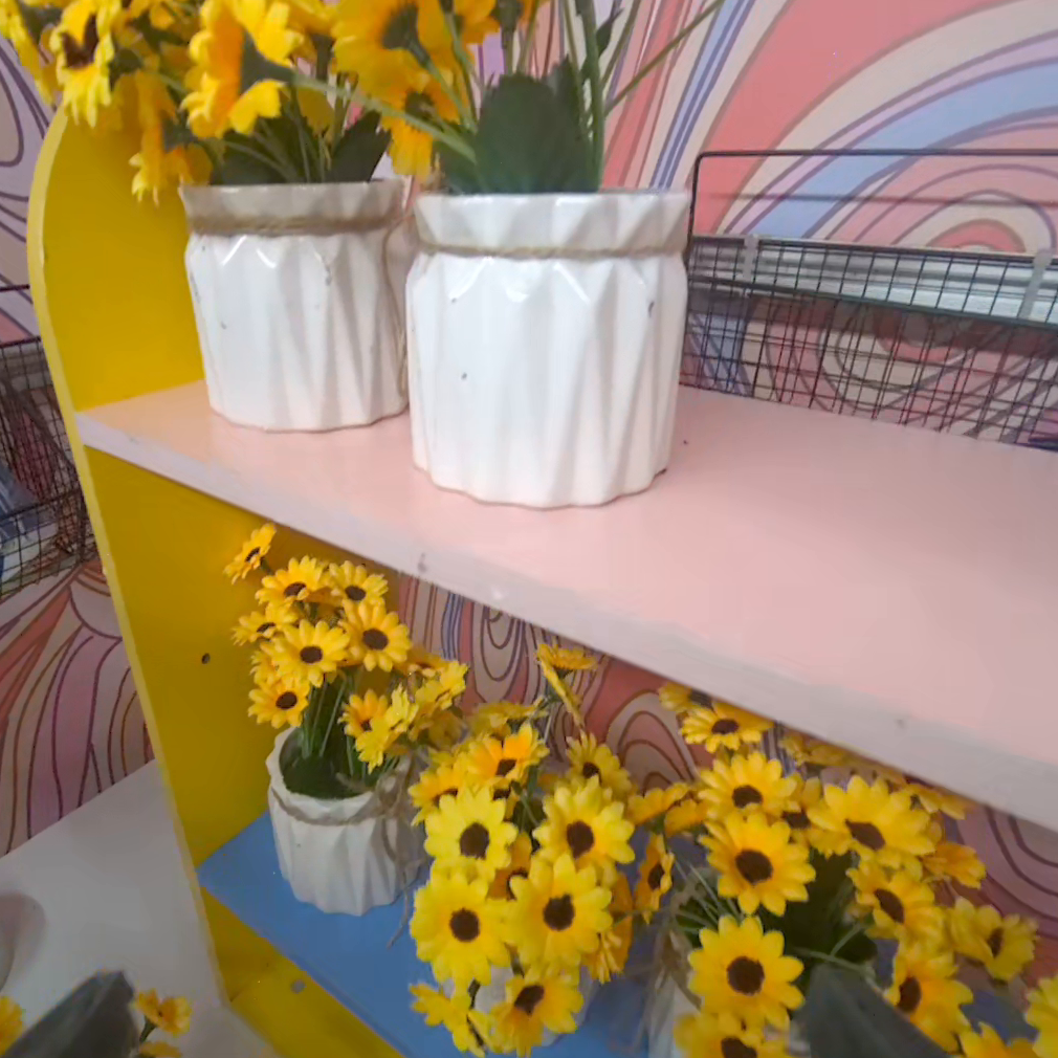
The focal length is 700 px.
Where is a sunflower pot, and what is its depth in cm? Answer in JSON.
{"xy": [546, 303], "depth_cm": 19.4}
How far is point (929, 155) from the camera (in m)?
0.400
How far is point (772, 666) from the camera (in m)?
0.160
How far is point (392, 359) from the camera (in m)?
0.283
